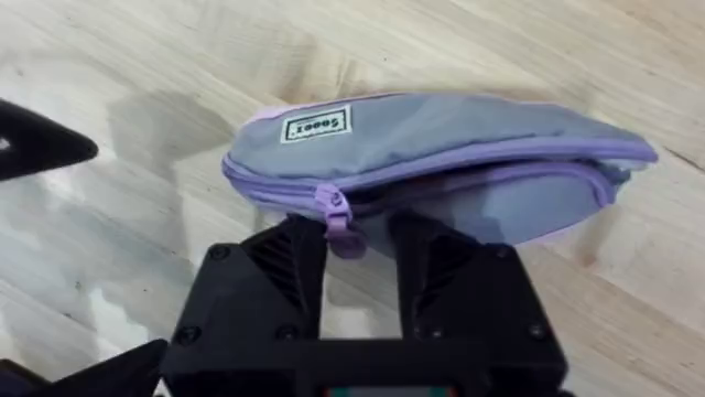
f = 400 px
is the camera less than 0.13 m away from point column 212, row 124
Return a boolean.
false

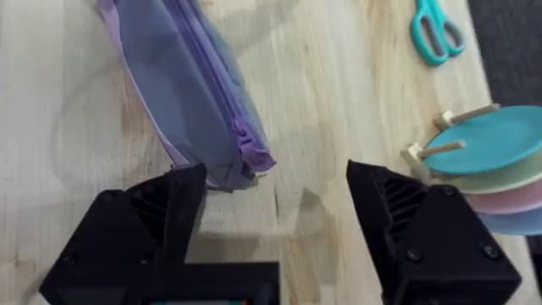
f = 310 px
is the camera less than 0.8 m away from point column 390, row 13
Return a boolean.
true

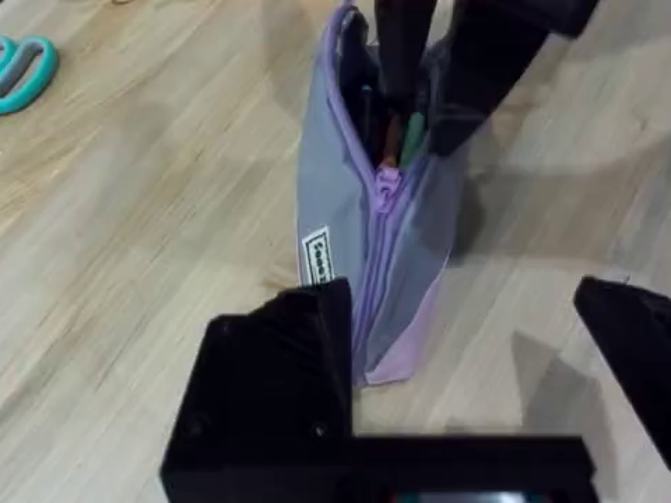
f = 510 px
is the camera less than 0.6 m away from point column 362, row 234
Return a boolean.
true

